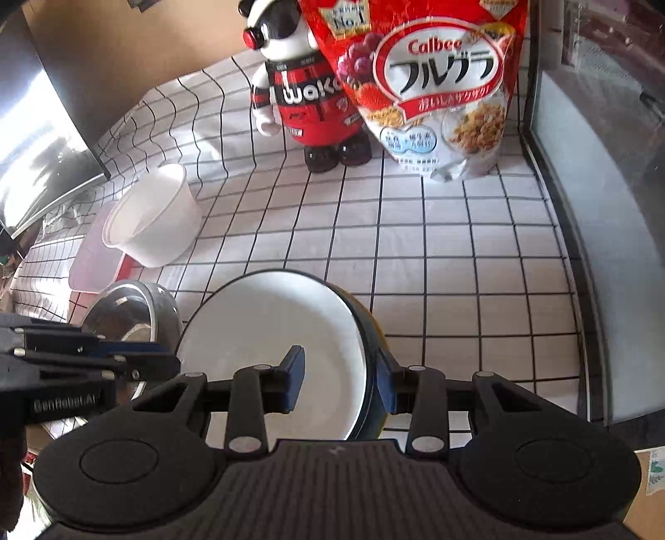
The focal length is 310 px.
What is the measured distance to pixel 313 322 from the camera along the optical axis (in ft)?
0.548

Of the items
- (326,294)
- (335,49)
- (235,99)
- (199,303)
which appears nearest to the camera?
(326,294)

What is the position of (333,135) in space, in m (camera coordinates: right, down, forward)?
(-0.004, -0.162, 0.327)

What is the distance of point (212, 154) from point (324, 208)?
21.6 centimetres

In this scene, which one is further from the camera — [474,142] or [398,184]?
[398,184]

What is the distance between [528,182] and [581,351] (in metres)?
0.202

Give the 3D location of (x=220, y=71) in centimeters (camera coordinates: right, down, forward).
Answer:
(-16.9, -30.2, 35.5)

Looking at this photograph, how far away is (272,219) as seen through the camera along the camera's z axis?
0.366 metres

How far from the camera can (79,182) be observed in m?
0.422

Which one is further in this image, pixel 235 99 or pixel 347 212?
pixel 235 99

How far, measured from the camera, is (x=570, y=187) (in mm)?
220

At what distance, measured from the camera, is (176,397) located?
0.075 m

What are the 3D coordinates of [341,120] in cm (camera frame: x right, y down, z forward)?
(0.6, -17.4, 31.0)

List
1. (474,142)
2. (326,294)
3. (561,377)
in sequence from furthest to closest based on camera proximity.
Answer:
1. (474,142)
2. (561,377)
3. (326,294)

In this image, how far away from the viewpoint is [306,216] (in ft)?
1.162

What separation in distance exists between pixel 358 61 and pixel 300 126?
0.106 metres

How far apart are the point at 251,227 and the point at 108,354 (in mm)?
249

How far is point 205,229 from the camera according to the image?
393 millimetres

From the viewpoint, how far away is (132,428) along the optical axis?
53 millimetres

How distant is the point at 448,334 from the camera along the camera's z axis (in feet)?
0.804

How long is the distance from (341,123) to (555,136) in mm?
233

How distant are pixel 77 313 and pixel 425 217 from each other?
534 millimetres

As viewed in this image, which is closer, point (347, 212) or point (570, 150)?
point (570, 150)
